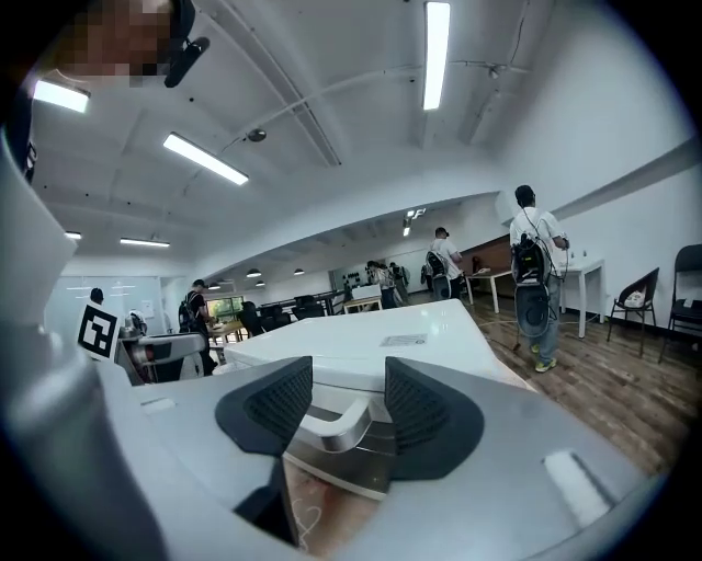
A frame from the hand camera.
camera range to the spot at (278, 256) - 4.46 m.
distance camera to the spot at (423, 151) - 2.31 m.
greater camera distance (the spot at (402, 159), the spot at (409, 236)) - The spot at (409, 236).
